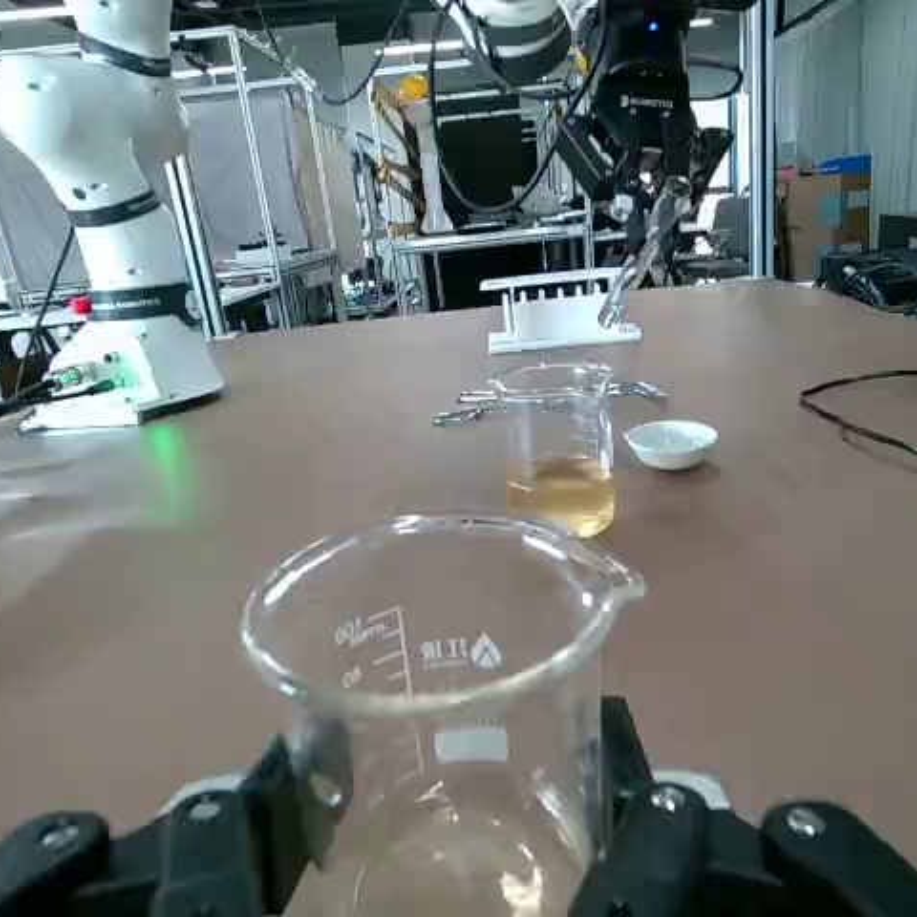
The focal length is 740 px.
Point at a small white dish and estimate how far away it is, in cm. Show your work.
Pixel: (665, 444)
Endpoints: (631, 446), (713, 446)
Size in pixels = 713 - 631 = 82 px
Actual size ~ 5.9 cm
Distance = focal length * actual size / size in pixels = 740 * 5.9 / 82 = 53.2 cm
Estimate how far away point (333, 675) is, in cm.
14.6
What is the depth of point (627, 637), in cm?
35.6
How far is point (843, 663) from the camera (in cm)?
31.9
